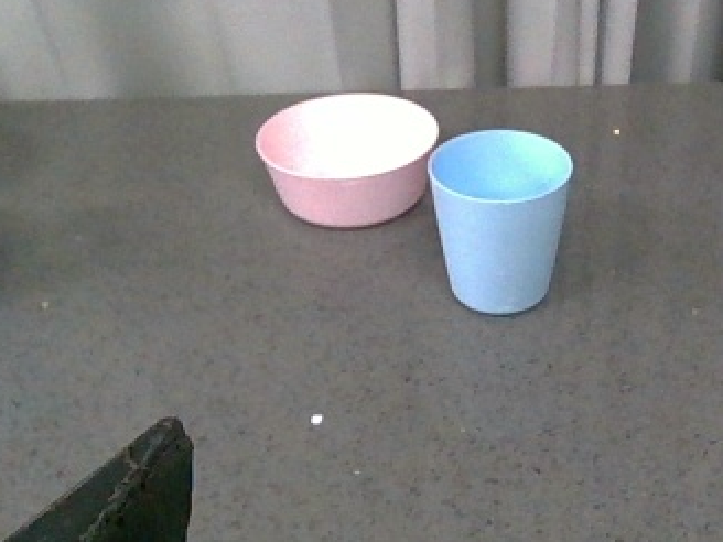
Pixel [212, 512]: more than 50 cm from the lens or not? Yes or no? No
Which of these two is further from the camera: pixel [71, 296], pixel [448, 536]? Pixel [71, 296]
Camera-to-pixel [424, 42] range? 72.1 cm
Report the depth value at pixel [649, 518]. 36.4 cm
